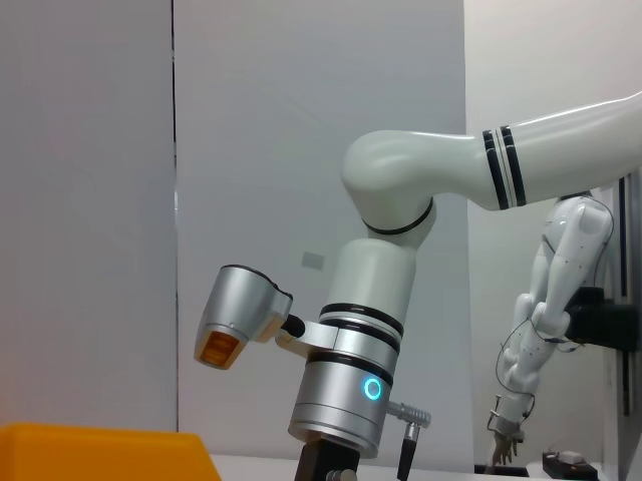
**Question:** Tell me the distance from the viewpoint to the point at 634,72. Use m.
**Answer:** roughly 2.546 m

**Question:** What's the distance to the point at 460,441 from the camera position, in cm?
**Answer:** roughly 78.0 cm

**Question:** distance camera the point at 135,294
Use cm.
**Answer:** roughly 77.1 cm

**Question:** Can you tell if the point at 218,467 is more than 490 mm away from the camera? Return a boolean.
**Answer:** true

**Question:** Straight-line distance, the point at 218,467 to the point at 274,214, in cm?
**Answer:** roughly 33.9 cm

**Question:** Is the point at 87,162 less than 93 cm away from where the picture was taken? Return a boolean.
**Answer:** true

